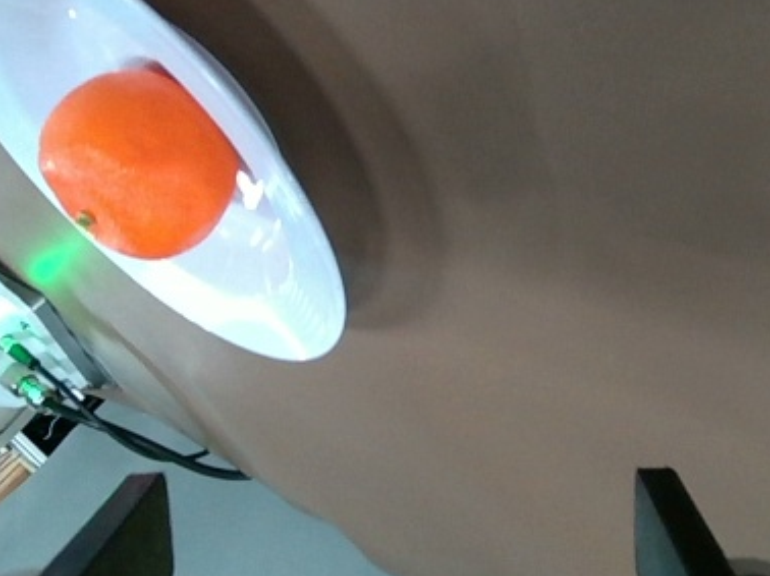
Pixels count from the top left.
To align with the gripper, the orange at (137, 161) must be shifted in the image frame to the right.
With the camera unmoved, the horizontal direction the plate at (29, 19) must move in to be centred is right.
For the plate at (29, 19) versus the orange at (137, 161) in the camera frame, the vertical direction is up.
